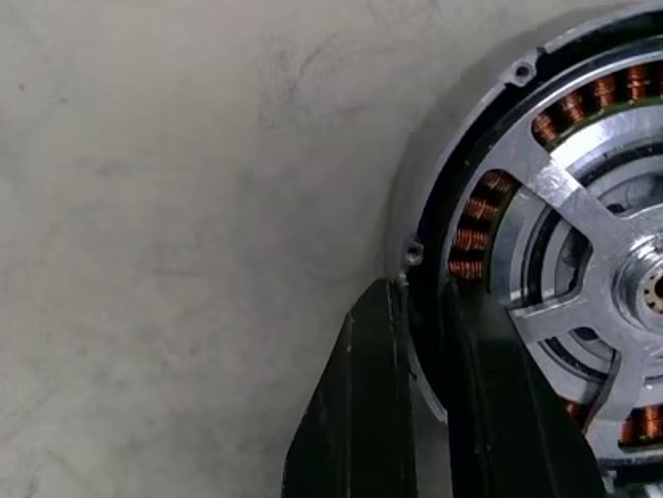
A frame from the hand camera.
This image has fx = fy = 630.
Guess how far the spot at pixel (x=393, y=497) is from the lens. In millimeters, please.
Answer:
~64 mm
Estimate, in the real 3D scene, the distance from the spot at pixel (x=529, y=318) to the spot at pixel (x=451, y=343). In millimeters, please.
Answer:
~20 mm
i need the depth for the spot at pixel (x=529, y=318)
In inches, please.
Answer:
~4.0 in
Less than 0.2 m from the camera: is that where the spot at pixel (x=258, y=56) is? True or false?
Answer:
true
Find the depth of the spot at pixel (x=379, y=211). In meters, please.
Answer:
~0.105 m
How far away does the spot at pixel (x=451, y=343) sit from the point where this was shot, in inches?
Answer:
~3.5 in
